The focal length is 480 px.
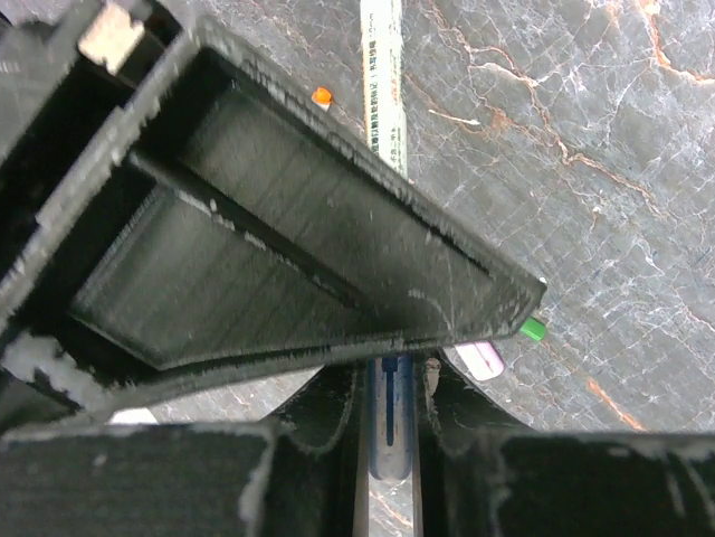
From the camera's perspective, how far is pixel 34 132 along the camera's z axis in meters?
0.079

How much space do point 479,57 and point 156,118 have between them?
0.802ft

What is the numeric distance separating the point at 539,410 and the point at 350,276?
308 mm

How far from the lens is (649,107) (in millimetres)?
241

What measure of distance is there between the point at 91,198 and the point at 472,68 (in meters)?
0.253

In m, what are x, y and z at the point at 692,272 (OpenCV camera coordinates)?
(0.193, 0.002, 0.261)

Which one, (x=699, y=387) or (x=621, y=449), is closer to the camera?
(x=621, y=449)

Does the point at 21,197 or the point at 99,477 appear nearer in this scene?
the point at 99,477

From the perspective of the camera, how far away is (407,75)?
30.0cm

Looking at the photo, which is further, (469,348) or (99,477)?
(469,348)

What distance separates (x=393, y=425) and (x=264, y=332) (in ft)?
0.124

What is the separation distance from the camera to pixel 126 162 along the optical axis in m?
0.076

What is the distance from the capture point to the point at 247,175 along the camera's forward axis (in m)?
0.088

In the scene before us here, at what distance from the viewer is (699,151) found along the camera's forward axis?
0.237m

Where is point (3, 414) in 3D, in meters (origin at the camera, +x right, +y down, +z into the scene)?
(-0.063, 0.026, 0.092)

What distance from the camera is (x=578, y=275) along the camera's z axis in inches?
11.62

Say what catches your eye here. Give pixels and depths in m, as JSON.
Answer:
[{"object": "marble table", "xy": [646, 224], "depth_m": 0.263}, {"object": "blue-and-white pen", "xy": [392, 420], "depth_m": 0.109}]

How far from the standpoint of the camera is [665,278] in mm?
269
